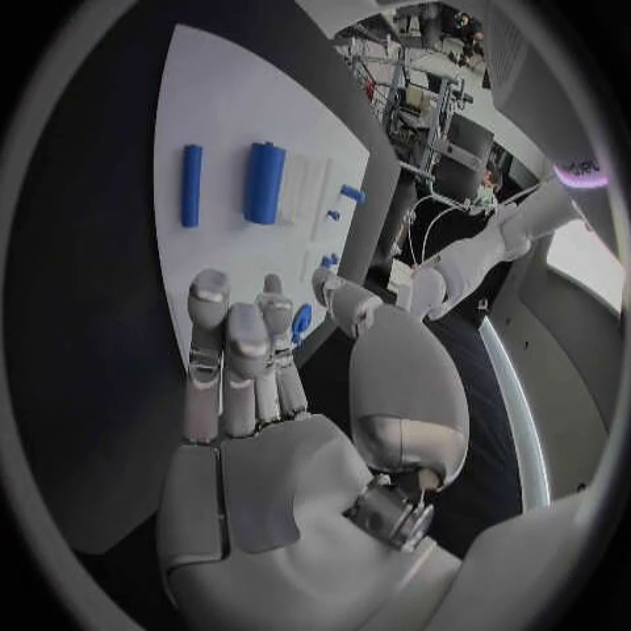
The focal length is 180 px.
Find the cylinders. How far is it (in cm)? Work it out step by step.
Position in the image: (263, 182)
Opposite edges: (258, 222), (269, 143)
Span in the image = √((269 − 258)² + (222 − 143)²) = 80 px
Physical span ≈ 5.7 cm
Distance from the camera = focal length × physical span ÷ span in the image = 180 × 5.7 ÷ 80 = 12.8 cm
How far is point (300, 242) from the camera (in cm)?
25.8
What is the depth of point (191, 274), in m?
0.137
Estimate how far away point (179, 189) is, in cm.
9.6
